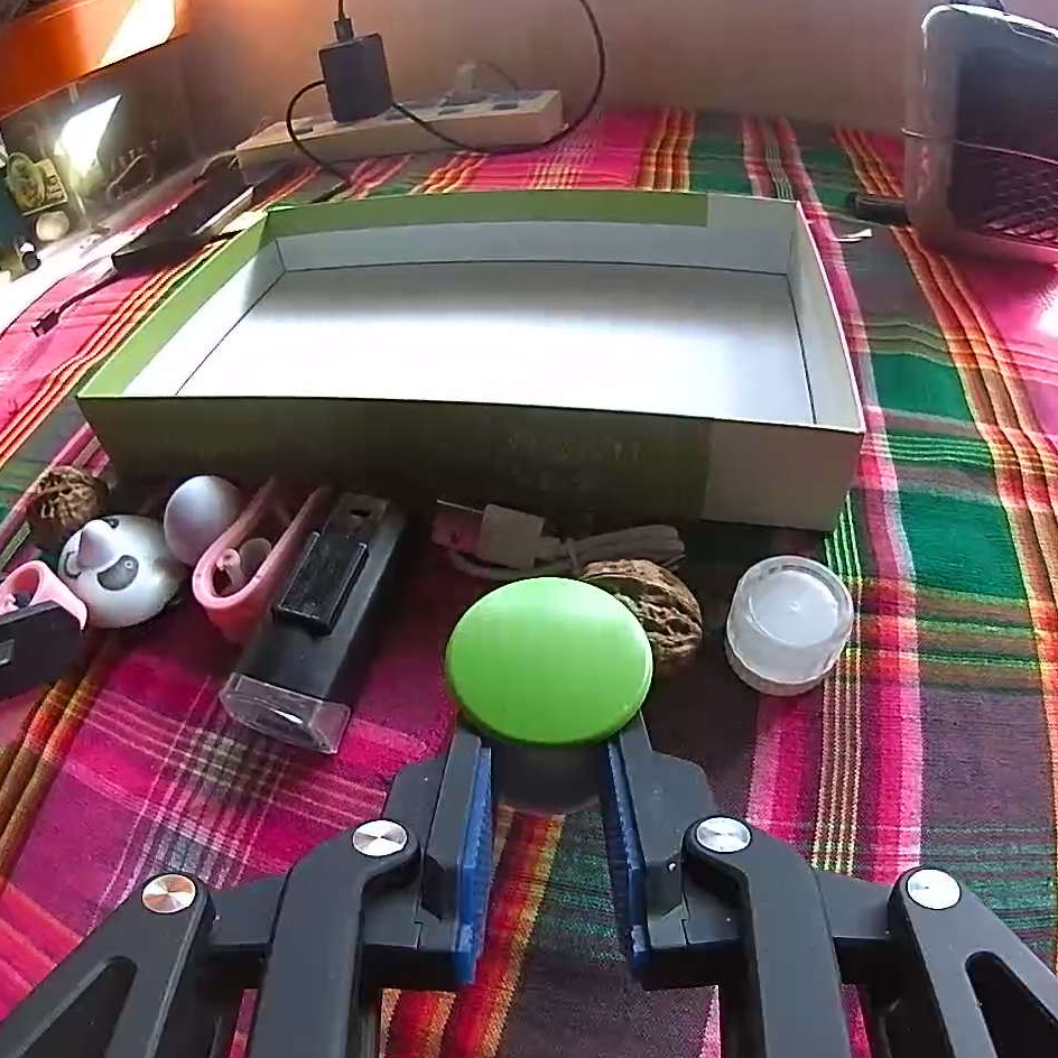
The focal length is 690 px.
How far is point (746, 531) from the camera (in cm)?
17.7
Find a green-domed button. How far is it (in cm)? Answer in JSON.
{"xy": [548, 660], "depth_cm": 10.8}
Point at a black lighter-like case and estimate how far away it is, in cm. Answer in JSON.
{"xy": [322, 621], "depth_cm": 14.4}
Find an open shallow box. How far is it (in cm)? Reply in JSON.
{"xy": [434, 453], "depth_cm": 18.0}
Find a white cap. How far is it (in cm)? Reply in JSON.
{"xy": [789, 621], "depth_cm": 13.9}
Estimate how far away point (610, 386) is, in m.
0.223
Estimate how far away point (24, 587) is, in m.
0.140
